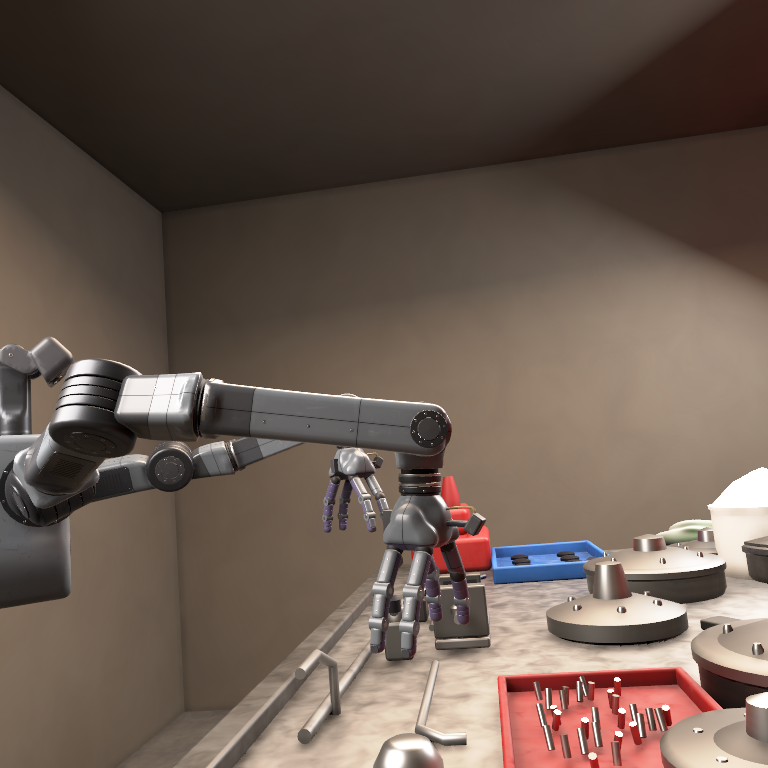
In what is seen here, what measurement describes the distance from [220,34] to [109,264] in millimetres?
1445

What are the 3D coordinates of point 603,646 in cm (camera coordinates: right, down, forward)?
(44.9, 53.8, 141.1)

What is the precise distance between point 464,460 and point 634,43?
221.1 centimetres

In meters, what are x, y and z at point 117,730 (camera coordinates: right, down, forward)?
(-1.260, 1.639, 3.260)

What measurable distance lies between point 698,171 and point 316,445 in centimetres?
268.7

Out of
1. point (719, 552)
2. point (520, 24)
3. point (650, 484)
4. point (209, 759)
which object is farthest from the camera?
point (650, 484)

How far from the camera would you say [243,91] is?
10.182ft

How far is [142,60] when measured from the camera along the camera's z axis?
2820 mm

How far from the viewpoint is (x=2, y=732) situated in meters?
2.521

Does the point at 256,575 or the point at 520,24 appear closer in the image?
the point at 520,24

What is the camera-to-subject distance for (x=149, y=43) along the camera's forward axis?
271.8cm

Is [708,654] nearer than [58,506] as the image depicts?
Yes

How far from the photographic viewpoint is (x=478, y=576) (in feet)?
5.407

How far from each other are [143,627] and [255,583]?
0.654m

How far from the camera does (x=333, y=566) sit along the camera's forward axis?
393.5 cm

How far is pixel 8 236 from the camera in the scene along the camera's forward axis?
2849mm

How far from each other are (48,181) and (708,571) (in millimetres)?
3100

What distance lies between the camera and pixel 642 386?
3.814m

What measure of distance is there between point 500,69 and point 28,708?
331.3 centimetres

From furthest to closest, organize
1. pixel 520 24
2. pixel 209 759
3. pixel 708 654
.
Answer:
pixel 520 24 → pixel 708 654 → pixel 209 759

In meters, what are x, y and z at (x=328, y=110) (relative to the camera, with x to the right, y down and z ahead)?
(-0.268, -1.320, 3.325)

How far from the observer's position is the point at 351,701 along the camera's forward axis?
47.38 inches

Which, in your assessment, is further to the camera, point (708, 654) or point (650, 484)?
point (650, 484)
